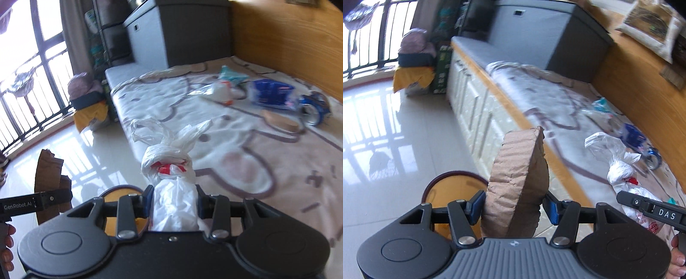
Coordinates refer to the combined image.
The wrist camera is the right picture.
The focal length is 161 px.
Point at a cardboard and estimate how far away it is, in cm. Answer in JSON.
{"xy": [518, 182], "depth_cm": 10.9}
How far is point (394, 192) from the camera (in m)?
0.594
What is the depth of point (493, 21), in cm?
79.7
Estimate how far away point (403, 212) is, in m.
0.556
